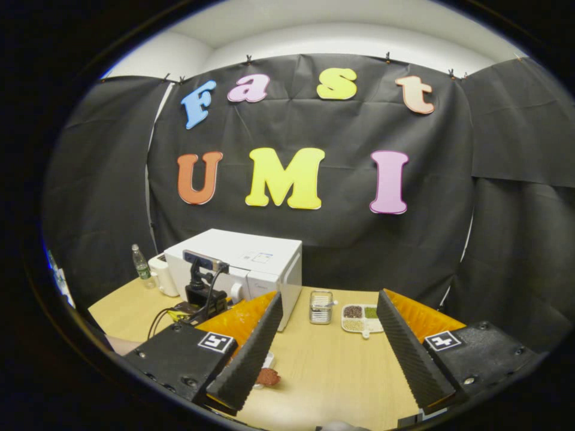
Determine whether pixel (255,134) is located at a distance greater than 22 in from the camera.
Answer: yes
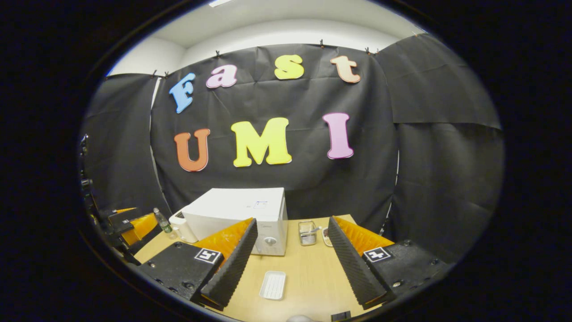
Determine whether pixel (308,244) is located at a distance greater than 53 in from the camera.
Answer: no
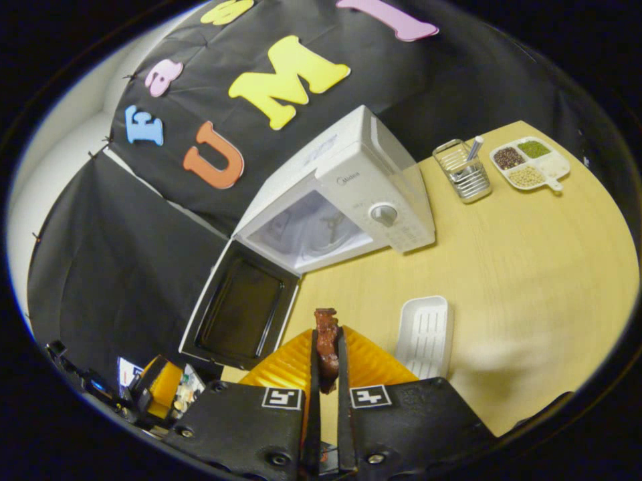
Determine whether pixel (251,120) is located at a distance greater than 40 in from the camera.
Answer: no
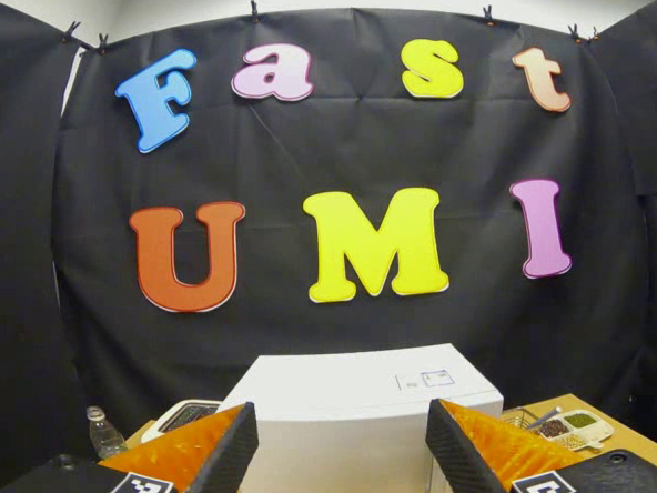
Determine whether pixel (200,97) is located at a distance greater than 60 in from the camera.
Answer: no
